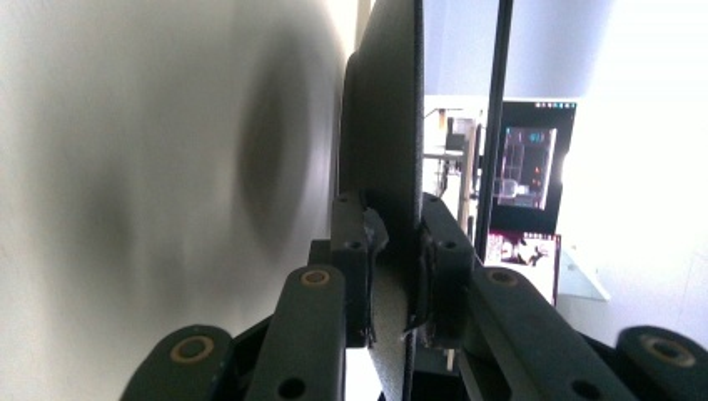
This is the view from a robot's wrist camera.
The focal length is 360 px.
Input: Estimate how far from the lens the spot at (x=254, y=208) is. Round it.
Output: around 0.16 meters
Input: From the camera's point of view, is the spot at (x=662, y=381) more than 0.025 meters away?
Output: yes
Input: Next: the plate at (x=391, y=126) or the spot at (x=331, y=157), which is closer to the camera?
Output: the plate at (x=391, y=126)
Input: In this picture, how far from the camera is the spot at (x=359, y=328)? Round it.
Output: around 0.08 meters
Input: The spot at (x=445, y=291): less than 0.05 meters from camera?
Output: no
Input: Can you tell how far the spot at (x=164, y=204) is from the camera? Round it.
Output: around 0.12 meters
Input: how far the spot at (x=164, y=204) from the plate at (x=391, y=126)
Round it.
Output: around 0.08 meters
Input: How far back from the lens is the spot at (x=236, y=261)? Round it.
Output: around 0.16 meters
